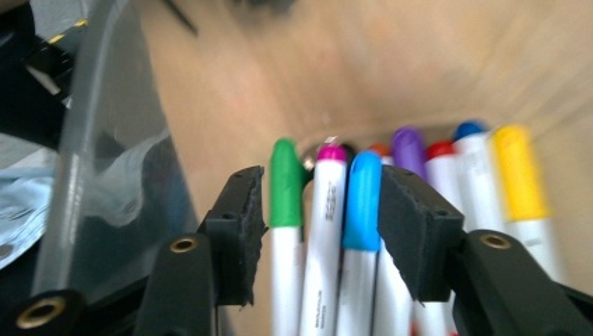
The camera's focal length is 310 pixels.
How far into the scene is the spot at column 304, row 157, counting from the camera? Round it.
Somewhere near 19cm.

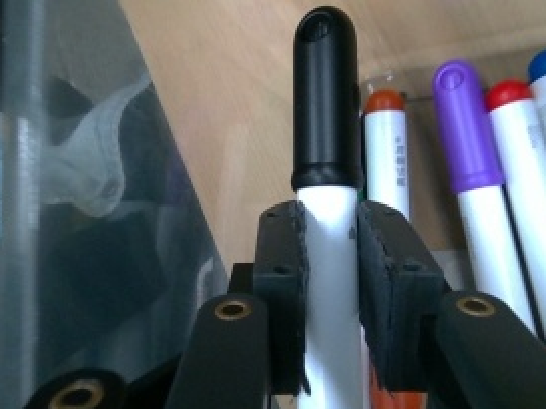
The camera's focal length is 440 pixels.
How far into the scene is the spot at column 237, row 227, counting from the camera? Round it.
Somewhere near 20cm.

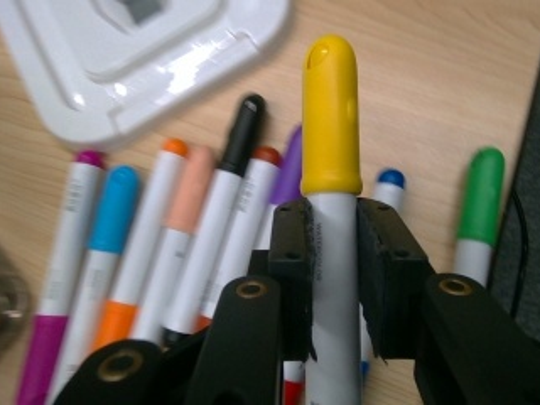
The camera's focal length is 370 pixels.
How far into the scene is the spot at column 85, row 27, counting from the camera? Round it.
Somewhere near 24cm.

